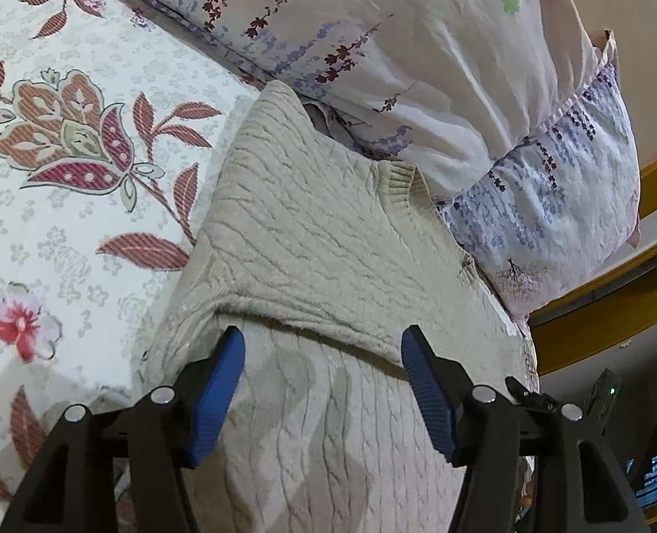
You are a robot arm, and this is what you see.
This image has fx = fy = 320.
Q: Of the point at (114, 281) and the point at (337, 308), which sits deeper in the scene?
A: point at (337, 308)
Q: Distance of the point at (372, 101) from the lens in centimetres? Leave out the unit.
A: 21.9
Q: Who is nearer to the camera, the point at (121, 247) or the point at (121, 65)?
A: point at (121, 247)
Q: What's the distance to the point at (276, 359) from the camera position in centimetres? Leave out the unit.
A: 12.6
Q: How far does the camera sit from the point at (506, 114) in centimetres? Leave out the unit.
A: 25.9
